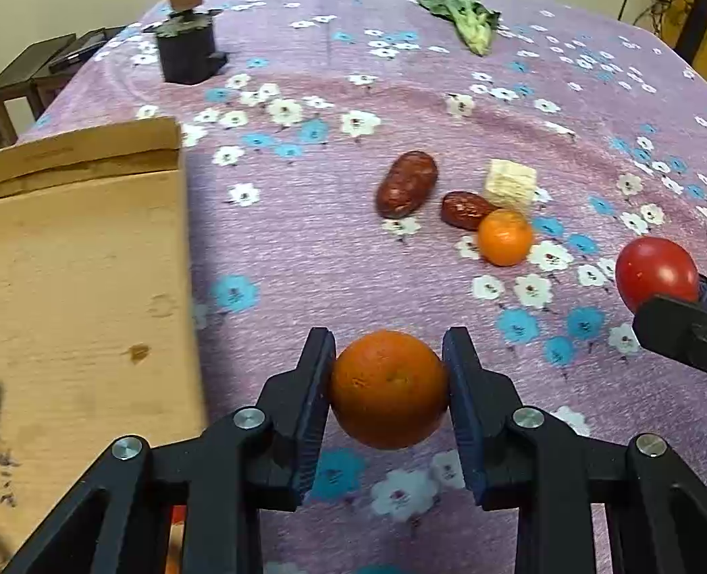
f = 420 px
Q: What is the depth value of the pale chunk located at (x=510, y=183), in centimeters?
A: 22.8 centimeters
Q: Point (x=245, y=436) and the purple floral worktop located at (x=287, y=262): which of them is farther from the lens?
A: The purple floral worktop located at (x=287, y=262)
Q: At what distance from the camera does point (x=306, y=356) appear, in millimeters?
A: 108 millimeters
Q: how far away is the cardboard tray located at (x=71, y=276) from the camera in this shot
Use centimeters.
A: 19.7 centimeters
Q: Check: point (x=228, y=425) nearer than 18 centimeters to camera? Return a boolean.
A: True
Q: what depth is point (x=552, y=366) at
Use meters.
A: 0.190 meters
